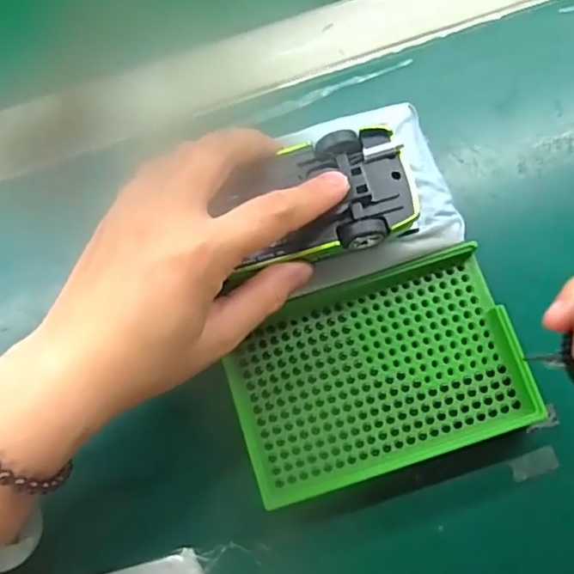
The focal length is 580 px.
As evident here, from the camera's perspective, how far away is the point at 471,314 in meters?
0.29

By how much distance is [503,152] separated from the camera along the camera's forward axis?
32.4cm

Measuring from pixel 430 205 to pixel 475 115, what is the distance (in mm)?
78

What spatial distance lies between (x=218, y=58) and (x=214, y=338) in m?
0.18

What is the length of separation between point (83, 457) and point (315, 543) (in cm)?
12.3

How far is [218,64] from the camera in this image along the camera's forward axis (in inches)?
13.09

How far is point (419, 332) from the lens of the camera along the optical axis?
291 millimetres

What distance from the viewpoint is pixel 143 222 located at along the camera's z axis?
0.23 meters

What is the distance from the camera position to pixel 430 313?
29.4cm

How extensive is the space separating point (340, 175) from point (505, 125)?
128 mm

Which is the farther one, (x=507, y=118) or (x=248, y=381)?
(x=507, y=118)

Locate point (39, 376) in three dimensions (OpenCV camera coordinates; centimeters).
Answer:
(-9.4, 3.4, 22.1)

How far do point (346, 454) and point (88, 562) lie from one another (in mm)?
137

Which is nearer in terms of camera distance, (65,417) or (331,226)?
(65,417)

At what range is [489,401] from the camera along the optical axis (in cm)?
28.3

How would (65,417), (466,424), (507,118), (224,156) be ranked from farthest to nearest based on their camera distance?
(507,118)
(466,424)
(224,156)
(65,417)

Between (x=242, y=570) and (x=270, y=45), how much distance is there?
285 mm

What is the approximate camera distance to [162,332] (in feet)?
0.72

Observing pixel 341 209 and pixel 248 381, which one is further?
pixel 248 381

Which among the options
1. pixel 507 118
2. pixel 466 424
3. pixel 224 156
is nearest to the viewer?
pixel 224 156

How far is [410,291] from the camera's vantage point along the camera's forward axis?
0.971ft

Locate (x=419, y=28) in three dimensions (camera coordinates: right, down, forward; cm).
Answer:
(7.9, -15.3, 34.4)

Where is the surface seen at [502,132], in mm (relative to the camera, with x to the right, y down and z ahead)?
(121, -87, 326)
